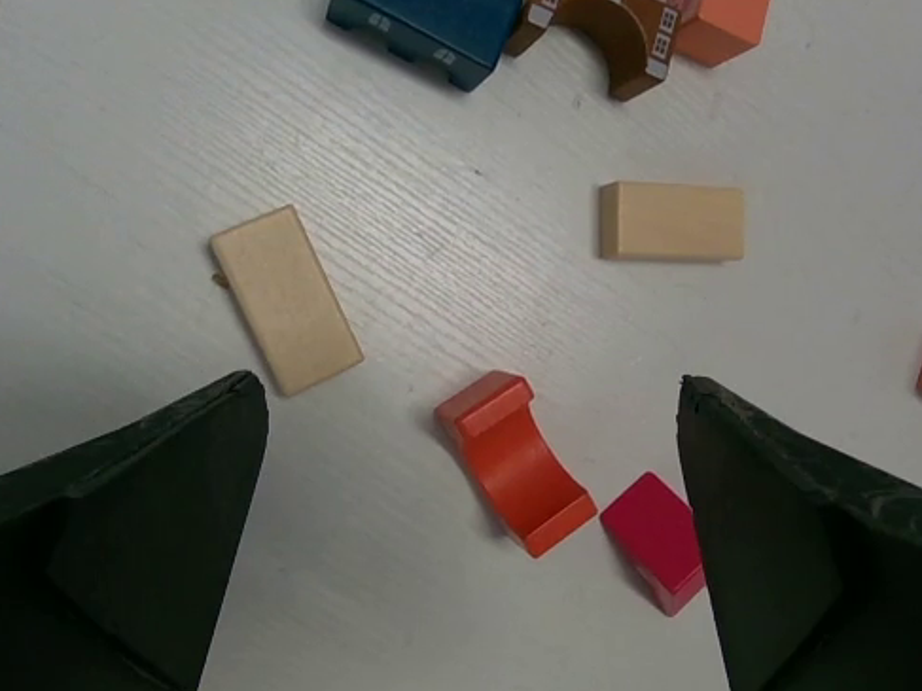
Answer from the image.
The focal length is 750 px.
Operator: With a gradient filter shading the lower part of the frame, which of the blue block at x=440, y=16 or the red block at x=650, y=519 receives heavier shading?
Options: the red block | the blue block
Robot: the red block
Operator: If this photo were rotated 180 degrees, would the red block at x=650, y=519 end up left of centre?
Options: yes | no
Robot: yes
Operator: Drawing a vertical line through the blue block at x=440, y=16, how many of the red block at x=650, y=519 and the blue block at x=440, y=16 lie strictly to its left in the picture: none or one?
Options: none | one
Robot: none
Operator: Plotting raw top-origin pixel (x, y) centers on a standard y-up chart, which point sits nearer the chart's top, the red block at x=650, y=519 or the blue block at x=440, y=16?
Options: the red block | the blue block
Robot: the red block
